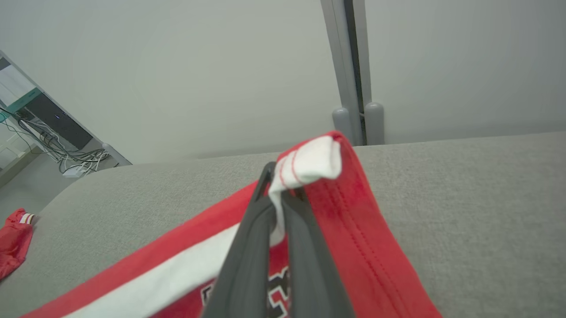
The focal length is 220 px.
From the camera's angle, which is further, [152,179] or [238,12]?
[238,12]

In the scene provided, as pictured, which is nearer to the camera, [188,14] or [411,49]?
[411,49]

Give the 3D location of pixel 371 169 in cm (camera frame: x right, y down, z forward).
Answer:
(9.0, 1.2, 21.4)

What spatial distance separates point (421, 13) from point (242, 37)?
0.310 m

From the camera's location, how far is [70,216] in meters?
0.339

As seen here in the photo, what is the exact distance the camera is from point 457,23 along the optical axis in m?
0.319

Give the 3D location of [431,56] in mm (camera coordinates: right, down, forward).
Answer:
(261, -175, 363)

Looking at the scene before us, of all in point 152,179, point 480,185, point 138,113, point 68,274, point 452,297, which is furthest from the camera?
point 138,113

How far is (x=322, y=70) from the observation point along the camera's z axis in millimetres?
430

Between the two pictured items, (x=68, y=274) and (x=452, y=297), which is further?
(x=68, y=274)

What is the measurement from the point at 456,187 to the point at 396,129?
361mm

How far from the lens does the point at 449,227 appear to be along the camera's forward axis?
0.483 ft

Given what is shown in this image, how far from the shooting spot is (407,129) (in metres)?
0.487

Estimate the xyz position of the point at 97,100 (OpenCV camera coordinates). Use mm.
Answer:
(-604, -187, 686)

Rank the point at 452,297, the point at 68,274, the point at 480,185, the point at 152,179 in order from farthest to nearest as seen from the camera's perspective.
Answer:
the point at 152,179
the point at 68,274
the point at 480,185
the point at 452,297

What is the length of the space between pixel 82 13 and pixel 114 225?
0.519m

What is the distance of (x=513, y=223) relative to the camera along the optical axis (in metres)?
0.135

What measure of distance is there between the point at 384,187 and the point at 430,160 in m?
0.056

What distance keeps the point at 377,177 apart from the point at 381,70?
0.291 metres

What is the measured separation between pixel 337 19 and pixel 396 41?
109 mm

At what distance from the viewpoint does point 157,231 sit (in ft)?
0.785

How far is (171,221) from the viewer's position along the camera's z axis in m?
0.244

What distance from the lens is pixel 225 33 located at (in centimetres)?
42.3
